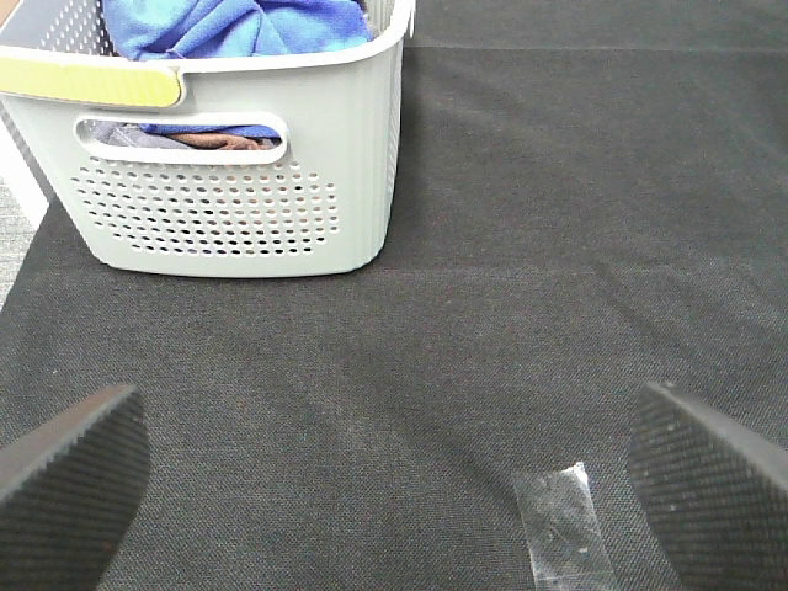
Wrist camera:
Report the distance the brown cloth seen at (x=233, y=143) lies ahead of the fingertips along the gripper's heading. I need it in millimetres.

Roughly 274 millimetres.

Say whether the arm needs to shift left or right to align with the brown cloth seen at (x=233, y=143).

Confirmed: left.

